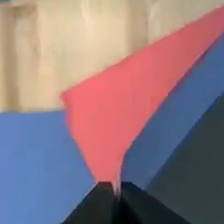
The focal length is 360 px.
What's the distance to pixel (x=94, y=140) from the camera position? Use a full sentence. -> The estimated depth of pixel (x=94, y=140) from the camera is 0.272 metres.
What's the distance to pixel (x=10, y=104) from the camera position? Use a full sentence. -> The estimated depth of pixel (x=10, y=104) from the camera is 0.295 metres.
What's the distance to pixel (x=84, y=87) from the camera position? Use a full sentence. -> The estimated depth of pixel (x=84, y=87) from the camera is 0.273 metres.
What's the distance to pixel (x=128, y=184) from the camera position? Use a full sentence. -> The estimated depth of pixel (x=128, y=184) from the camera is 0.101 metres.
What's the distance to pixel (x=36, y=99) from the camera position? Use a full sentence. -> The estimated depth of pixel (x=36, y=99) from the camera is 0.288 metres.
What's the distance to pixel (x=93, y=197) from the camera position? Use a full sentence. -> The estimated depth of pixel (x=93, y=197) from the camera is 0.092 metres.
